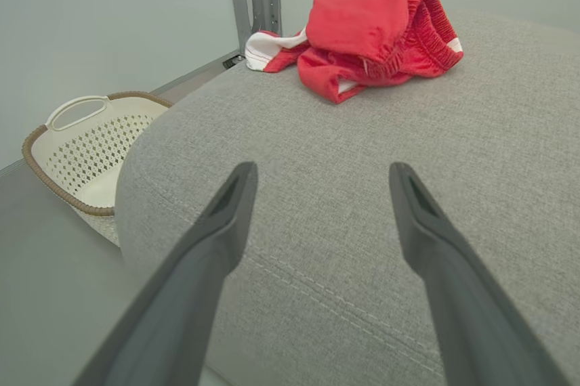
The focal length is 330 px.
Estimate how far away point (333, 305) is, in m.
0.187
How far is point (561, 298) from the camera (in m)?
0.166
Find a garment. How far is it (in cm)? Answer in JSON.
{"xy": [377, 38], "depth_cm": 25.4}
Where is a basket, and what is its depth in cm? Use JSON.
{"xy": [76, 151], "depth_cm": 63.4}
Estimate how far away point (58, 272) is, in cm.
50.5
